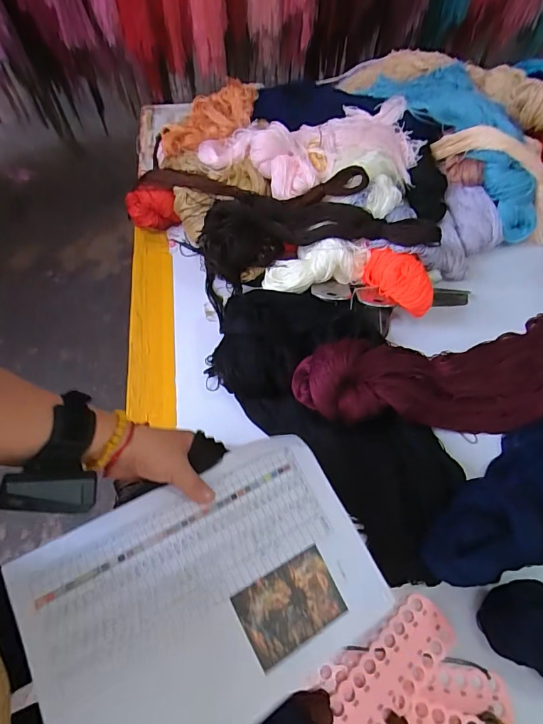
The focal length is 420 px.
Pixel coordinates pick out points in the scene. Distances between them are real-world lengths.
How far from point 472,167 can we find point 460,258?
0.14 meters

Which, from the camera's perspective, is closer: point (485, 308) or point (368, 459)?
point (368, 459)

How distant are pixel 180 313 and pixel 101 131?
56.33 inches

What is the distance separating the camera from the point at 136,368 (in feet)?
1.92

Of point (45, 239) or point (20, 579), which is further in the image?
point (45, 239)

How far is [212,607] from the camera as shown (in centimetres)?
38.6

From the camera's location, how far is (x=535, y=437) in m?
0.53

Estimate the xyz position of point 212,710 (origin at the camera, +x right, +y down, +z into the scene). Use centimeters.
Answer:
(-4.9, 28.8, 35.2)

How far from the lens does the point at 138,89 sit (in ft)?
4.74

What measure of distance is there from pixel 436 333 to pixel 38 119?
5.611 feet

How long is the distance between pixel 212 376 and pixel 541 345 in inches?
17.70

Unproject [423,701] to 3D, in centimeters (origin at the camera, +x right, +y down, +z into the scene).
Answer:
(14.7, 32.8, 41.1)

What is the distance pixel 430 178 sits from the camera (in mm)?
651

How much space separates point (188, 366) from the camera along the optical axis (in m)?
0.58

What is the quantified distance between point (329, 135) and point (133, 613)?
25.57 inches

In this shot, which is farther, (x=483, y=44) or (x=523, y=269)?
(x=483, y=44)

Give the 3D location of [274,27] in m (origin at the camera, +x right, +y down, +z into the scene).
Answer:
(0.008, -0.885, 1.124)

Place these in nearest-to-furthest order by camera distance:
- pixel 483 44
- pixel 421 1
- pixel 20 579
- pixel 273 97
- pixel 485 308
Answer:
pixel 20 579
pixel 485 308
pixel 273 97
pixel 421 1
pixel 483 44

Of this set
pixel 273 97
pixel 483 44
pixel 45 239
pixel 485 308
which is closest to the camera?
pixel 485 308

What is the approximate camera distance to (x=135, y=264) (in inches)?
25.94

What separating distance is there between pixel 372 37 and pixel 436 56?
61.1cm

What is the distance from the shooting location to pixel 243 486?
0.43 m

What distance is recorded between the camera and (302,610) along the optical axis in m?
0.40
